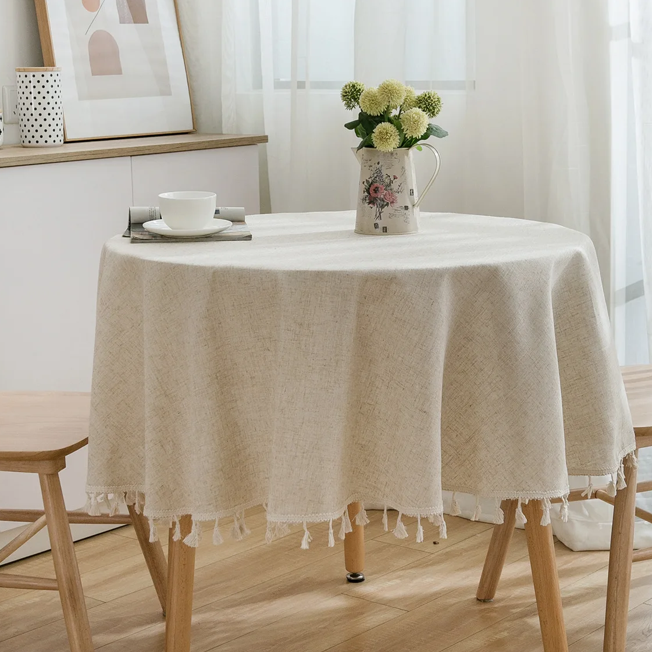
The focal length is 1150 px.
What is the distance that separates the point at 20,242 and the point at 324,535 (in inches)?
39.7

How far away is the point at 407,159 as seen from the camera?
6.70 feet

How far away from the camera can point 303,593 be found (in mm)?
2436

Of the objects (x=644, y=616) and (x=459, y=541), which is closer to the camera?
(x=644, y=616)

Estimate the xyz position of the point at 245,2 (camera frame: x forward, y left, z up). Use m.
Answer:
(3.20, 0.22, 0.90)

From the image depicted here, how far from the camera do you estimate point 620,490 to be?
1.98 m

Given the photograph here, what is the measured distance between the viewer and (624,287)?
2.66 metres

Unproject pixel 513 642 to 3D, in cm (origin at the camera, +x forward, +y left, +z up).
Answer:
(218, -36, -61)

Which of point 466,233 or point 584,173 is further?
point 584,173

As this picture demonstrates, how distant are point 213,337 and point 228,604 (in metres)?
0.85

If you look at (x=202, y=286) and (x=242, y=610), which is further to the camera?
(x=242, y=610)

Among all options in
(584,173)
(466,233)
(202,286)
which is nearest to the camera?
(202,286)

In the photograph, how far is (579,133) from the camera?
2616 millimetres

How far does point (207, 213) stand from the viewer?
2.04 m

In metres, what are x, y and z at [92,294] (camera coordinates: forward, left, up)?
(2.75, 0.56, 0.08)

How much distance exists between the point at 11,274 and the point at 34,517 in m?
0.61

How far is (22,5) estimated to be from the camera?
2971 mm

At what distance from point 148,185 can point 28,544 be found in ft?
2.98

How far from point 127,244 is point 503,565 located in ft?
3.39

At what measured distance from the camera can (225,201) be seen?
3.07 meters

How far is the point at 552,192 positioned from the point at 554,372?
3.16 feet

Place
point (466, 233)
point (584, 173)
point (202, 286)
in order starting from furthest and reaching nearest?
point (584, 173) > point (466, 233) > point (202, 286)

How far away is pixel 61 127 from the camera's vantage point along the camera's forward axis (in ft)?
9.45
